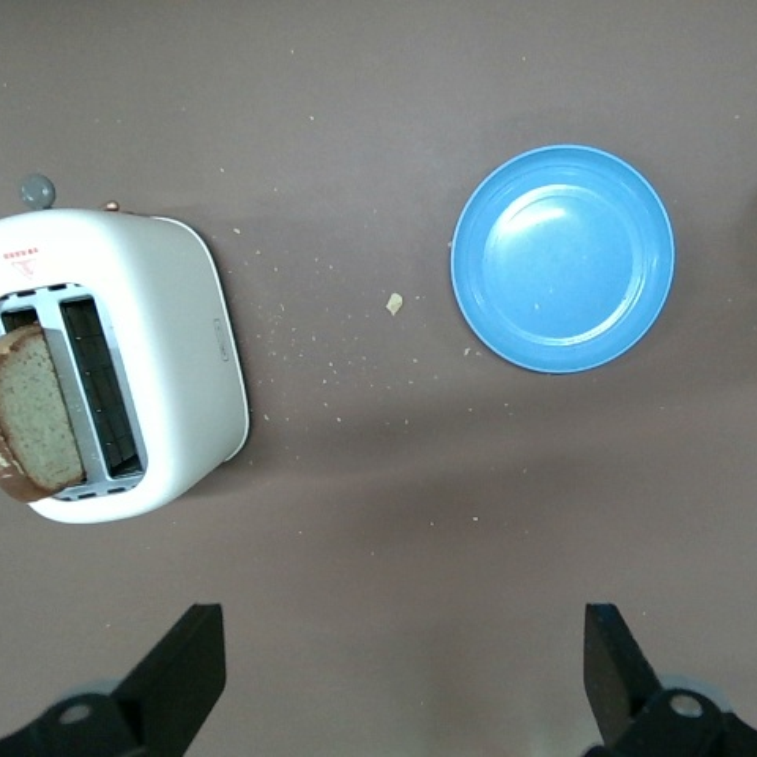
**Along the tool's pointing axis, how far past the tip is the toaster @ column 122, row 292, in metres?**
0.255 m ahead.

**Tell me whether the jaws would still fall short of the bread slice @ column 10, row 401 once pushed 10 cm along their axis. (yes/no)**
yes

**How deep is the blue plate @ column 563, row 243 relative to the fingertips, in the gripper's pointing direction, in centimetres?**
40.5 cm from the fingertips.

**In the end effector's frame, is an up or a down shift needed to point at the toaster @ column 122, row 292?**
In the gripper's own frame, pointing straight at the toaster @ column 122, row 292 requires the gripper to move up.

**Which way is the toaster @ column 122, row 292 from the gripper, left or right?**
It's left for the toaster @ column 122, row 292.

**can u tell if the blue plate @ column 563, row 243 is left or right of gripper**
That's right.

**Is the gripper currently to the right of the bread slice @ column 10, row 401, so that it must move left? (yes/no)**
yes

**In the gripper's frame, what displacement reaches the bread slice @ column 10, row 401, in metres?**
The gripper should go 0.258 m left, 0.034 m up and 0.212 m forward.

